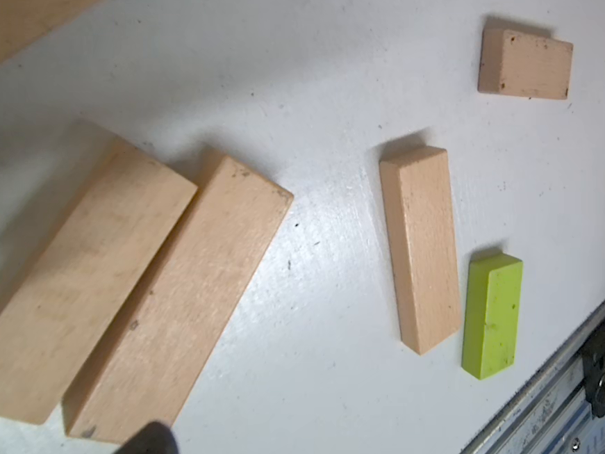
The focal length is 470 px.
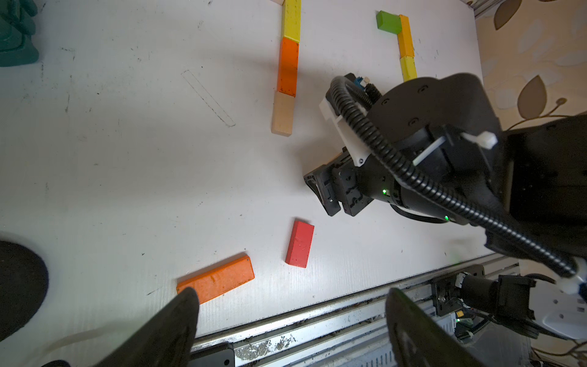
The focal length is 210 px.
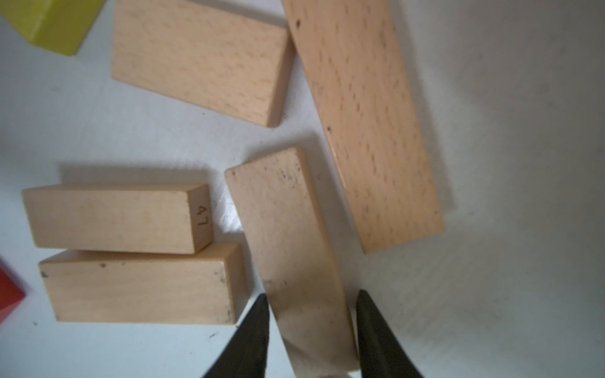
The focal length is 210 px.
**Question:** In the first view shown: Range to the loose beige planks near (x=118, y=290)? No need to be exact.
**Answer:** 15 cm

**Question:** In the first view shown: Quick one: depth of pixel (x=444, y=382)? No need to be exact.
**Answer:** 25 cm

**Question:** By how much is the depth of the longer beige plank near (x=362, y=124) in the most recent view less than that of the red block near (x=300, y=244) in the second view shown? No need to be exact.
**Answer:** 23 cm

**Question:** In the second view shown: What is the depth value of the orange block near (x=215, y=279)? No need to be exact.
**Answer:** 25 cm

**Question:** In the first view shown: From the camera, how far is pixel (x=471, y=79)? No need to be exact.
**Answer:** 21 cm

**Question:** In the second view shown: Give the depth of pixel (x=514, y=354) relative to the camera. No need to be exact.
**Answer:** 53 cm

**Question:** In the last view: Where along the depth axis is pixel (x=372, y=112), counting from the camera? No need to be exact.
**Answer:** 7 cm

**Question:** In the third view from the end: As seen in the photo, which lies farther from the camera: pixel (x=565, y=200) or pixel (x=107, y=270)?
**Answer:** pixel (x=565, y=200)

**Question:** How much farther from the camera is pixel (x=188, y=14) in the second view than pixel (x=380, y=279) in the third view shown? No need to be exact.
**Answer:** 18 cm

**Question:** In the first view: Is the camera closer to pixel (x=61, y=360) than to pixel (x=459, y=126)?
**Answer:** yes

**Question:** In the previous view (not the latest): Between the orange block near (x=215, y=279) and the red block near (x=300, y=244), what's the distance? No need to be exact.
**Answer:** 12 cm

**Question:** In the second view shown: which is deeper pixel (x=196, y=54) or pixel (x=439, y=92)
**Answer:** pixel (x=196, y=54)

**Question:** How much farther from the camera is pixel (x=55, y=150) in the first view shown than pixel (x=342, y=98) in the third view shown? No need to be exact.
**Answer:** 7 cm

